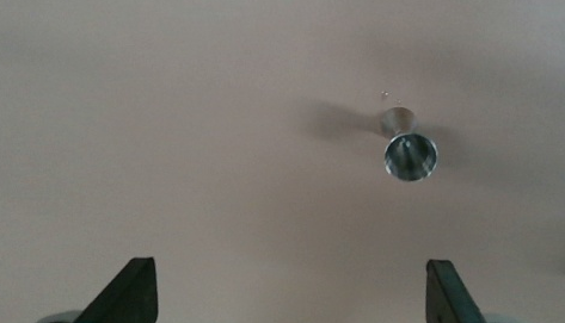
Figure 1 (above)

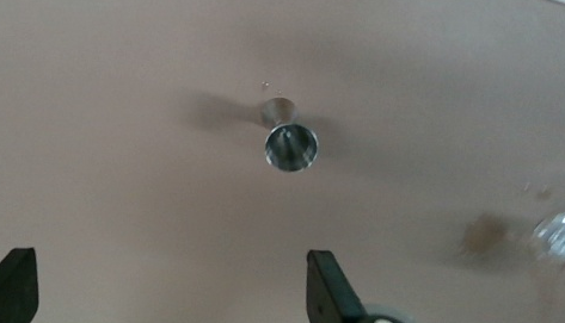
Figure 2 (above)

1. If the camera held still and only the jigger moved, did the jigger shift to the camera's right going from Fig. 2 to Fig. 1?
yes
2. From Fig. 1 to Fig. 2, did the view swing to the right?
yes
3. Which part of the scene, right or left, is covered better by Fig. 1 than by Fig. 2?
left
